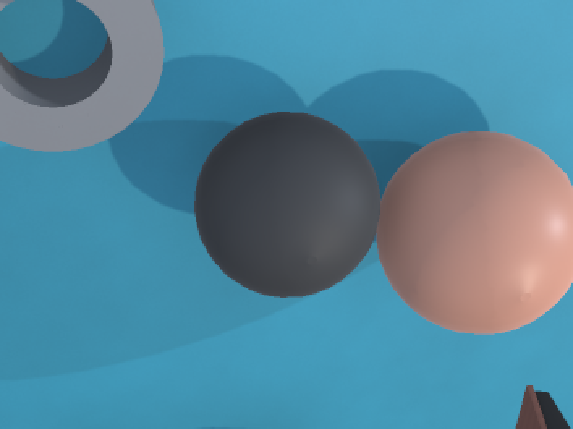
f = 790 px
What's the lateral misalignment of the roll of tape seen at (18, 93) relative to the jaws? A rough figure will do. Maybe 65 millimetres left.
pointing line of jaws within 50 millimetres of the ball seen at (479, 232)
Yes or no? no
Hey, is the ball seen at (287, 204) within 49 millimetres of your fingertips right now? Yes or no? no
